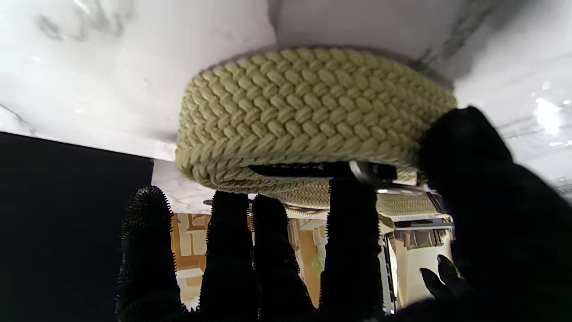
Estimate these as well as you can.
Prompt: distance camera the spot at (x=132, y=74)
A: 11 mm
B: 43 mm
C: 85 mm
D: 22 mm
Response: C

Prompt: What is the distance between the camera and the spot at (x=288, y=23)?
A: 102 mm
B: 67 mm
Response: B

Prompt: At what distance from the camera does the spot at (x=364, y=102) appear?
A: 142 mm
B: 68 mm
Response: B

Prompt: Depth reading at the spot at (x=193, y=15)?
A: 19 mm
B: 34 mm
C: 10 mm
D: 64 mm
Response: D

